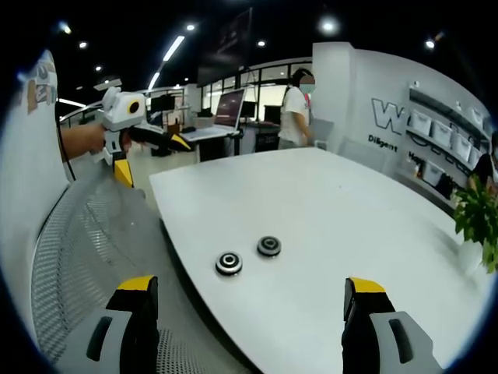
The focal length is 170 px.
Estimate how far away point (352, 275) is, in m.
0.24
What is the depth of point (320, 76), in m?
1.94
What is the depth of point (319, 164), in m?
0.82
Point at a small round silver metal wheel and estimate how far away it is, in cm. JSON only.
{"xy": [229, 261], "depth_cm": 24.4}
